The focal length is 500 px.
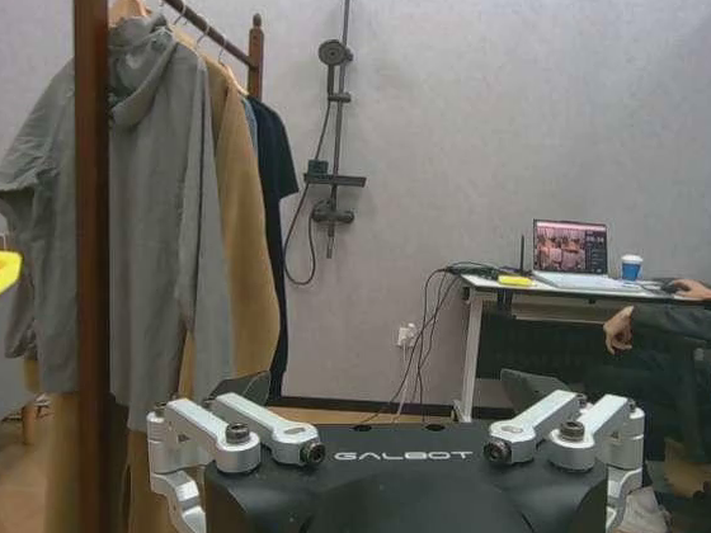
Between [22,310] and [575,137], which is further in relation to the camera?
[575,137]

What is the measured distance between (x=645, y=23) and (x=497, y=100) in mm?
771

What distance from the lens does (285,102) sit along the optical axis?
7.546 feet

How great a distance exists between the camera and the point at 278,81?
2296 millimetres

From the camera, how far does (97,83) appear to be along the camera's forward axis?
2.627 feet

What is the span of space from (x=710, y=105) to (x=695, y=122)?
0.336 feet

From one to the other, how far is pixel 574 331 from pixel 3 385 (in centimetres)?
225.5

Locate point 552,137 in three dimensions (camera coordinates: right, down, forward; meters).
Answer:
(0.929, -0.607, 2.339)

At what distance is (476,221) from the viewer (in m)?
2.381

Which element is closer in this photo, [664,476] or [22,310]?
[22,310]

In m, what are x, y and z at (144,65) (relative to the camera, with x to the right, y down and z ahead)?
(-0.339, -0.323, 0.804)

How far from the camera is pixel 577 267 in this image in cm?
219.4

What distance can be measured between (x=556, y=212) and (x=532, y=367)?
0.745m

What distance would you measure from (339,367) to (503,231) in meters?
1.027

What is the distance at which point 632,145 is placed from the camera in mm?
2348

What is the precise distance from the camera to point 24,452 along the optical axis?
1875 mm

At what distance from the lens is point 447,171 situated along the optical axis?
2.352 metres

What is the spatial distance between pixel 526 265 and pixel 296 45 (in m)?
1.489

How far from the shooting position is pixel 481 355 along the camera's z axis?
7.390 ft

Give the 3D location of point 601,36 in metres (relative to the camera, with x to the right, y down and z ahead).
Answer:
(1.136, -1.066, 2.285)
